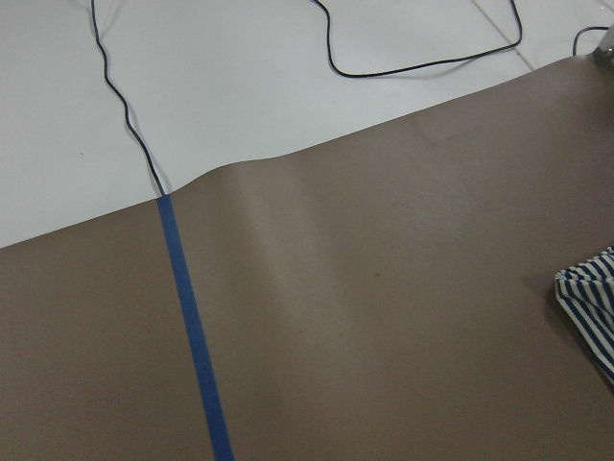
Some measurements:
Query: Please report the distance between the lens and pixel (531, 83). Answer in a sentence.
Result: The camera is separated from pixel (531, 83) by 0.358 m.
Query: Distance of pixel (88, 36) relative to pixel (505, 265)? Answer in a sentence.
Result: The Euclidean distance from pixel (505, 265) to pixel (88, 36) measures 0.578 m.
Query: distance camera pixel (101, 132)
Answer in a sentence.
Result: The distance from the camera to pixel (101, 132) comes out to 0.502 m.
